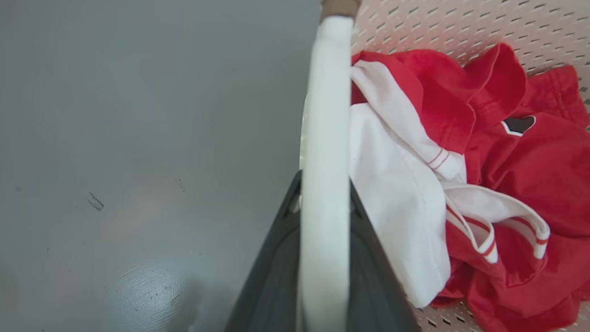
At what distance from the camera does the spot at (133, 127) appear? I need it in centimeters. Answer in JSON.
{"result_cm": 26.5}
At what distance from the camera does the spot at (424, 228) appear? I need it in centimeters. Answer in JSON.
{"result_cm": 12.5}
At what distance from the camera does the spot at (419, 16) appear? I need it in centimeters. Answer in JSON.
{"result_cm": 14.6}
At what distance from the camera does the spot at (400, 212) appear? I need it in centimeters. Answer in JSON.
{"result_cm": 12.5}
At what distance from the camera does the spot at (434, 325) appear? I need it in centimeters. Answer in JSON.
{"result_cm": 17.4}
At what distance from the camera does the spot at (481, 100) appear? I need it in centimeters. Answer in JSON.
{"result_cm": 18.2}
